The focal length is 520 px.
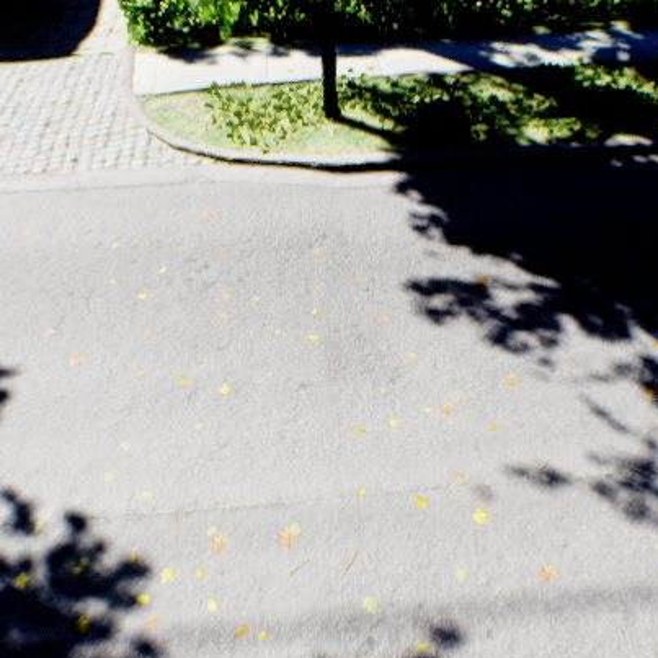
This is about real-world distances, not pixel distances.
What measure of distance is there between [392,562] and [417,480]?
70 cm

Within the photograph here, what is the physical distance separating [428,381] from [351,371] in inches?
27.9

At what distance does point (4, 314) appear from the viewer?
17.8ft

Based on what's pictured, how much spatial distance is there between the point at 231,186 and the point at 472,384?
3.91 meters

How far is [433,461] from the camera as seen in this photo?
164 inches

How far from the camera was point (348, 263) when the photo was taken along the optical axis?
19.1ft

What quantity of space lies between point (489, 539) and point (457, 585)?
1.42ft

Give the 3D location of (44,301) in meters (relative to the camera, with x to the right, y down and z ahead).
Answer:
(-2.91, -0.24, 5.52)

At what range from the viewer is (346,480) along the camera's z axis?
4080mm

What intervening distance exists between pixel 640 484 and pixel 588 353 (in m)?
1.34

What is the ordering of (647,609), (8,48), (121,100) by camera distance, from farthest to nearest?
(8,48), (121,100), (647,609)

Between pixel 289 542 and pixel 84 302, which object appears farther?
pixel 84 302

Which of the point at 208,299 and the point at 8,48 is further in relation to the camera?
the point at 8,48

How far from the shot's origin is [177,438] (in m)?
4.39

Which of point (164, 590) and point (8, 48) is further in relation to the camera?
point (8, 48)

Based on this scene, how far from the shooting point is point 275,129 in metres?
7.33

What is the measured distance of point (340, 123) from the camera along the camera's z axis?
24.6ft

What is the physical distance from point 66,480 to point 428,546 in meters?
2.94

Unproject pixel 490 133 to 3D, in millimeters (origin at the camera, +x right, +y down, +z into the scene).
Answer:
(2093, -2453, 7143)

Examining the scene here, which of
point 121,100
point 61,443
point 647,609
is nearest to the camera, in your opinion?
point 647,609

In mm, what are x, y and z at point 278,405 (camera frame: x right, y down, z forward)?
(-445, 706, 4589)

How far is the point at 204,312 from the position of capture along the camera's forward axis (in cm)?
535

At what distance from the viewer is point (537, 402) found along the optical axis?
4.53 m
